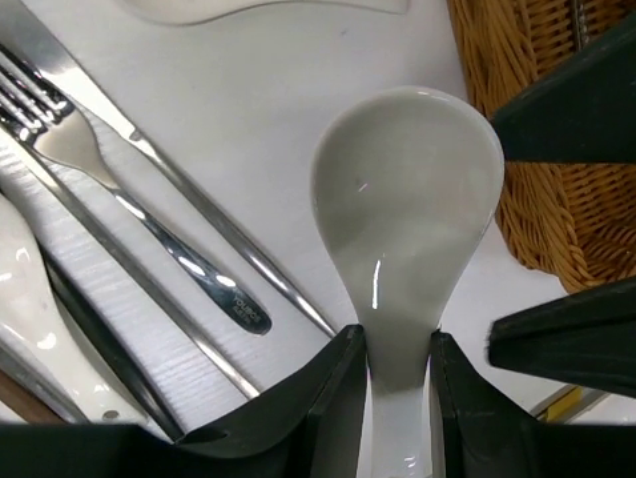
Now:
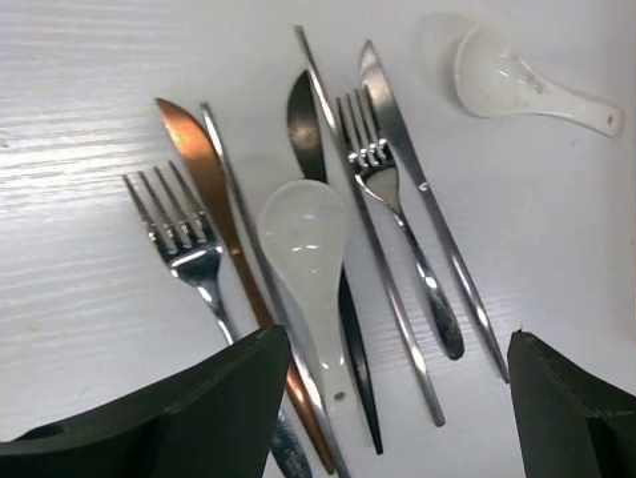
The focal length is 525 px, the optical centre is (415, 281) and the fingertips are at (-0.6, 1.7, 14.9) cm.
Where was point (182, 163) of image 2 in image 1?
out of view
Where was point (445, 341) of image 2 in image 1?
[242, 319]
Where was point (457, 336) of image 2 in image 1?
[256, 309]
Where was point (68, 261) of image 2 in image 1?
out of view
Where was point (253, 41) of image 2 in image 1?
out of view
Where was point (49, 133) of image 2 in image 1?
out of view
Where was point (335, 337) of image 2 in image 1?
[81, 364]
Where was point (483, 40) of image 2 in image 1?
out of view
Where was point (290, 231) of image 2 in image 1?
out of view
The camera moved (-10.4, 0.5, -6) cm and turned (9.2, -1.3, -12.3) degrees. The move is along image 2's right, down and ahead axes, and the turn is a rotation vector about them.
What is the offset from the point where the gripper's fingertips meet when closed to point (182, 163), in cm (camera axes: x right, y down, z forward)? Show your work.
Same point in image 1: out of view, so can't triangulate
Depth by eye ≈ 23.7 cm
Right of the camera = (x - centre x) × depth / focal length = (182 - 415) × 23.7 / 525 = -10.5 cm
Down from the camera = (y - centre y) × depth / focal length = (163 - 281) × 23.7 / 525 = -5.3 cm
Offset = (right, down, depth) - fingertips = (-10.5, -5.3, 23.7) - (-0.6, 1.7, 14.9) = (-9.9, -7.0, 8.8) cm
Between the fingers? no
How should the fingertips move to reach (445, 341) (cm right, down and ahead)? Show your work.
Same point in image 1: (242, 319)
Lens distortion: small
Without the rotation = (242, 319) rotated by (-9.2, 1.3, 12.3) degrees = (239, 367)
Parallax in x = 239 - 445 = -206 px
Pixels from centre = 239 - 415 = -176 px
Depth = (focal length × move right - pixels from centre × move ahead) / parallax = (525 × (-10.4) - (-176) × (-6)) / (-206) = (-5460 - 1056) / (-206) = -6516 / (-206) = 31.6 cm
Right of the camera = (x - centre x) × depth / focal length = (445 - 415) × 31.6 / 525 = 1.8 cm
Down from the camera = (y - centre y) × depth / focal length = (341 - 281) × 31.6 / 525 = 3.6 cm
Offset = (right, down, depth) - fingertips = (1.8, 3.6, 31.6) - (-0.6, 1.7, 14.9) = (2.4, 1.9, 16.7) cm
Between the fingers? no
